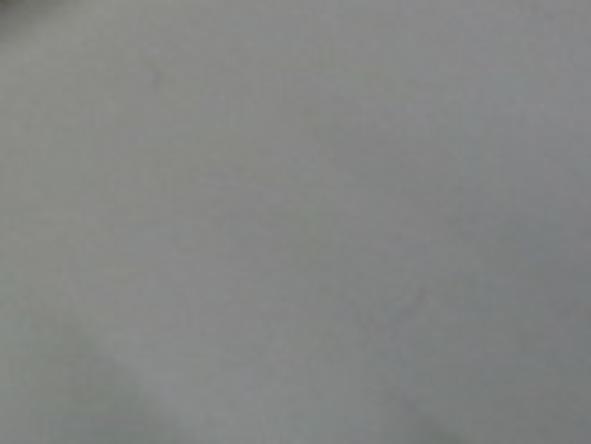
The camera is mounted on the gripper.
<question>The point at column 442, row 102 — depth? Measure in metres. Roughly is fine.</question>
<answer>Around 0.17 m.</answer>
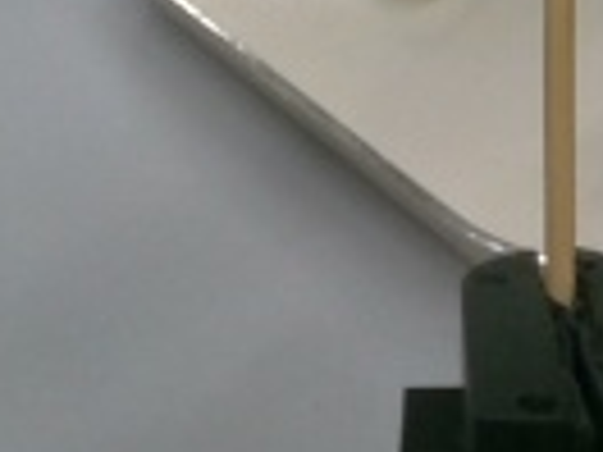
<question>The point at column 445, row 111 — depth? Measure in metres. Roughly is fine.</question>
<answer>Around 0.20 m.</answer>
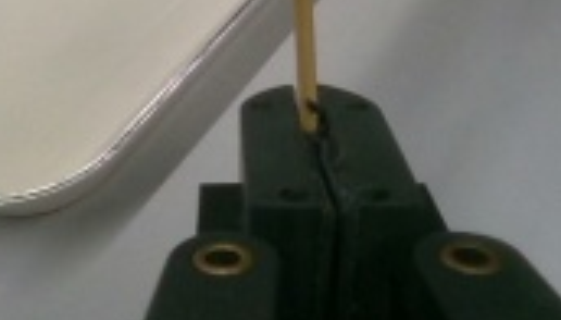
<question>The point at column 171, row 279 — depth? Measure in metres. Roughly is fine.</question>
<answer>Around 0.07 m.</answer>
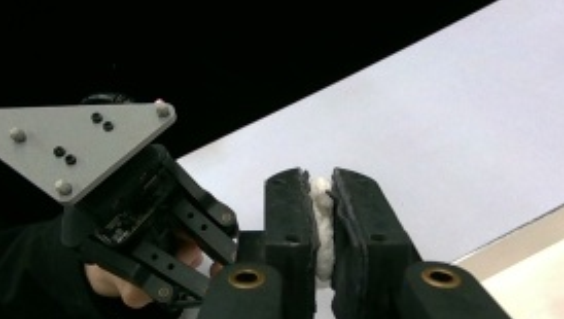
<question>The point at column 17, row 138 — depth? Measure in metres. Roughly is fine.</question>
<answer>Around 0.18 m.</answer>
